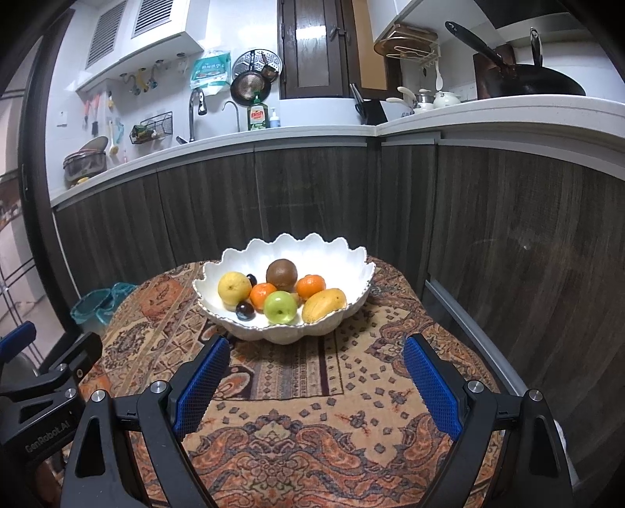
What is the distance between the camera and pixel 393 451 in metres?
0.165

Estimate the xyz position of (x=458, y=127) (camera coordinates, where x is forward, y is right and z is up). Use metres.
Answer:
(0.327, 0.261, 0.259)

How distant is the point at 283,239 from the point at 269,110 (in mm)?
1020

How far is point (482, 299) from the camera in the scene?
0.352 metres

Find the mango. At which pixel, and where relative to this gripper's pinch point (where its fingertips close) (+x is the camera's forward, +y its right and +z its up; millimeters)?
[324, 304], offset (196, 10, -11)

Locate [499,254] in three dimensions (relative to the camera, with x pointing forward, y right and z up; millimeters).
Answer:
(301, 290, 23)

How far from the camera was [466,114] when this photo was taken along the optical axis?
283 mm

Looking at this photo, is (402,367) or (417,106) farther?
(417,106)

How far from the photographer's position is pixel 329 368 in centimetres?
27.0

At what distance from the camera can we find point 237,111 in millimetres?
1062

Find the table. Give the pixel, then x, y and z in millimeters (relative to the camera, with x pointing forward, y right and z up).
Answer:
[352,410], at (215, 37, -144)

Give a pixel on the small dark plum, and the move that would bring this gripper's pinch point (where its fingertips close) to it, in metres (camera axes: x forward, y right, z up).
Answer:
[244,310], offset (0.215, -0.107, -0.025)

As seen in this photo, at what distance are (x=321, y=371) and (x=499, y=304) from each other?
0.300 metres

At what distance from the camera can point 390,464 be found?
15.3 centimetres

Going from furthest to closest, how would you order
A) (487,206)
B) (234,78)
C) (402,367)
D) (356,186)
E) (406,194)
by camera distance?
(234,78)
(356,186)
(406,194)
(487,206)
(402,367)

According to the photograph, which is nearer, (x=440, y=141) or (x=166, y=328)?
(x=166, y=328)

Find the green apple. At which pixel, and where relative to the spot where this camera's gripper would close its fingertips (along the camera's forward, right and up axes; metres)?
(280, 307), offset (0.192, -0.049, -0.015)

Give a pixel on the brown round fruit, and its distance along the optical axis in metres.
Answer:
(281, 274), 0.392 metres

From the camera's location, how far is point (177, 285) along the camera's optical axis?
0.458 meters

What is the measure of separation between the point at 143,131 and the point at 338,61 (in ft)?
4.065

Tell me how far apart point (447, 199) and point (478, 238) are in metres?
0.119

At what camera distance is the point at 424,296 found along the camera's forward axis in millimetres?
581
